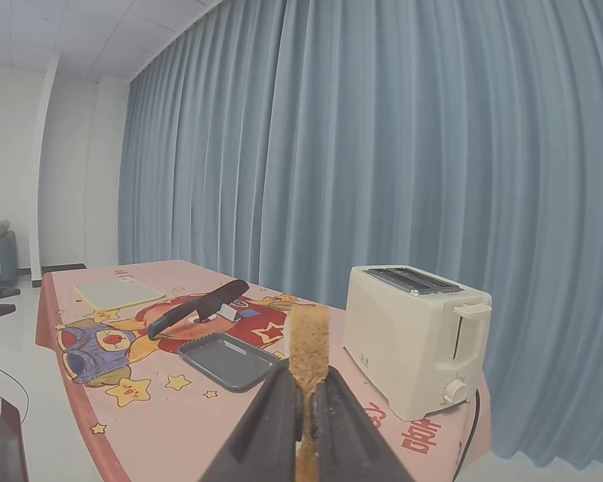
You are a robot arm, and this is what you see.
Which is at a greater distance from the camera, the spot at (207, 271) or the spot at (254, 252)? the spot at (254, 252)
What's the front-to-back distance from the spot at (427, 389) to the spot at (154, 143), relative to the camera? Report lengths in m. around 2.236 meters
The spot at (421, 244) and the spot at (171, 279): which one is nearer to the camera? the spot at (171, 279)
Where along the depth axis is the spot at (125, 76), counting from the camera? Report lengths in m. around 3.043 meters
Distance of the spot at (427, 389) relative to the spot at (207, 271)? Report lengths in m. around 0.895 meters
